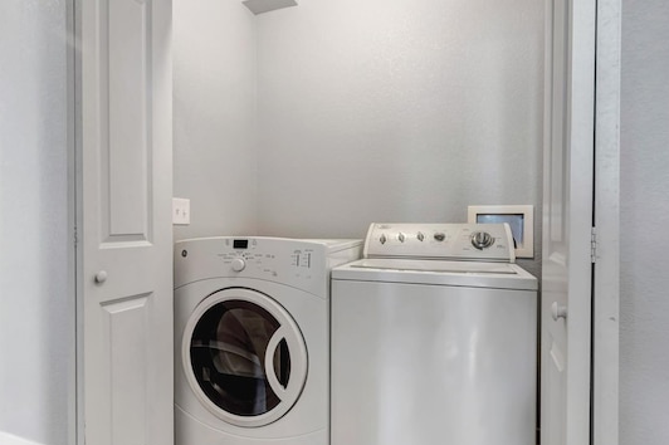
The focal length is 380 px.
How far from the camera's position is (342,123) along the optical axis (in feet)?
7.39

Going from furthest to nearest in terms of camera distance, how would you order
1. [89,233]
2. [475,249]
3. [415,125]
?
1. [415,125]
2. [475,249]
3. [89,233]

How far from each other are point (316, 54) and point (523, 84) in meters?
1.16

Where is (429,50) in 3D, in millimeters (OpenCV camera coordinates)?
(505, -919, 2076)

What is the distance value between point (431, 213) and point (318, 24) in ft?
4.34

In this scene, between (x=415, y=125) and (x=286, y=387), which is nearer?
(x=286, y=387)

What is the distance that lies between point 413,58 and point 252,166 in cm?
114

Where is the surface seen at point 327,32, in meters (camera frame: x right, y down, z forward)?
(-0.04, -1.14, 2.29)

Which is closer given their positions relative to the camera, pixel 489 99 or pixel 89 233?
pixel 89 233

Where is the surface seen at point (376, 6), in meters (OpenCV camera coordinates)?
(0.23, -1.22, 2.18)

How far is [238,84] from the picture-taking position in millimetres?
2286

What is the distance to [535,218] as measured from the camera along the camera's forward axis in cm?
189

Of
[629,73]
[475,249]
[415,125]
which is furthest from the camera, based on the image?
[415,125]

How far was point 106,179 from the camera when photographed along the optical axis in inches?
47.2

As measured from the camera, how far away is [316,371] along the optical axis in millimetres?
1386

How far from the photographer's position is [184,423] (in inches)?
60.9

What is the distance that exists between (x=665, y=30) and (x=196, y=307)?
156 centimetres

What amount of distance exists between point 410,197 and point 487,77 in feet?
2.34

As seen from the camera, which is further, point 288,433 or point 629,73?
point 288,433

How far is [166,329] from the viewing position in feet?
4.84

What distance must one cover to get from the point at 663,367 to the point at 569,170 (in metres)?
0.38

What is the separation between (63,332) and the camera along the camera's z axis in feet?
4.88

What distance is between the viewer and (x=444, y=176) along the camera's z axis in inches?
80.7
